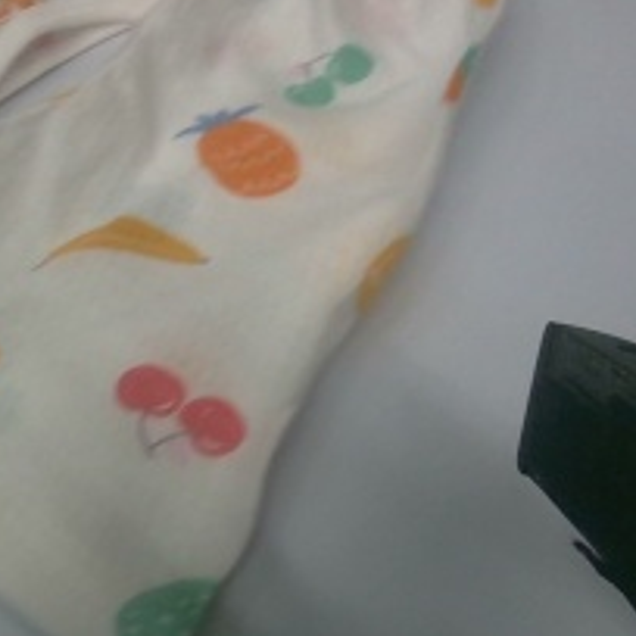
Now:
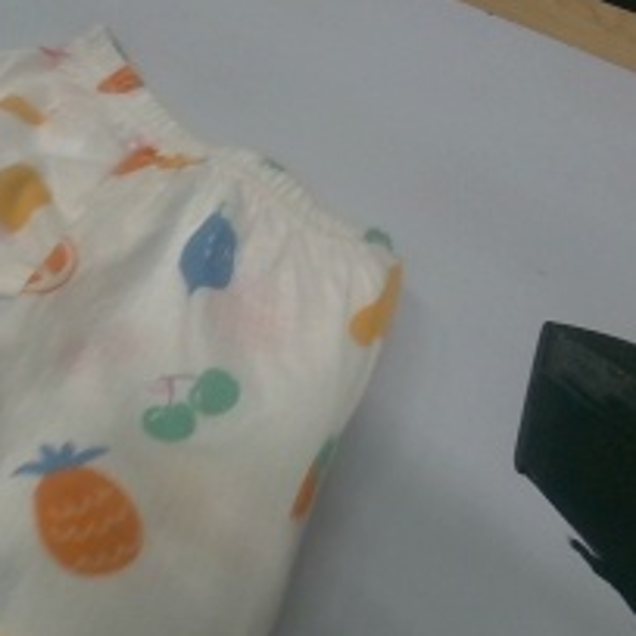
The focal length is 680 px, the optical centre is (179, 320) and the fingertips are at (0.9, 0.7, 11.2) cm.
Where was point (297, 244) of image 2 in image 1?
out of view
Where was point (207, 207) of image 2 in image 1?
out of view
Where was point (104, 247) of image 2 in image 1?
out of view
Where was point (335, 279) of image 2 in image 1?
out of view
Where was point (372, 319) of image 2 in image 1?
out of view
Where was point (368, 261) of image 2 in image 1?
out of view
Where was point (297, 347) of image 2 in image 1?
[422, 31]
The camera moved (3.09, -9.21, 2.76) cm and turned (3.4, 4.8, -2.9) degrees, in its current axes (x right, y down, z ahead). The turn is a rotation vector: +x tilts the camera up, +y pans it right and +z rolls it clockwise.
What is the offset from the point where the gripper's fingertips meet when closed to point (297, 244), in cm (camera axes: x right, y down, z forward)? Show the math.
In image 1: out of view, so can't triangulate
Estimated depth ≈ 24.0 cm
Right of the camera = (x − centre x) × depth / focal length = (297 − 179) × 24.0 / 680 = 4.2 cm
Down from the camera = (y − centre y) × depth / focal length = (244 − 320) × 24.0 / 680 = -2.7 cm
Offset = (right, down, depth) − fingertips = (4.2, -2.7, 24.0) − (0.9, 0.7, 11.2) = (3.3, -3.4, 12.8) cm
Would the fingertips close on that exact spot? no
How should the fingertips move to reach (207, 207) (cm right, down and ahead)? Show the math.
In image 1: out of view, so can't triangulate
Estimated depth ≈ 25.0 cm
Right of the camera = (x − centre x) × depth / focal length = (207 − 179) × 25.0 / 680 = 1.0 cm
Down from the camera = (y − centre y) × depth / focal length = (207 − 320) × 25.0 / 680 = -4.2 cm
Offset = (right, down, depth) − fingertips = (1.0, -4.2, 25.0) − (0.9, 0.7, 11.2) = (0.1, -4.9, 13.8) cm
Would the fingertips close on that exact spot? no
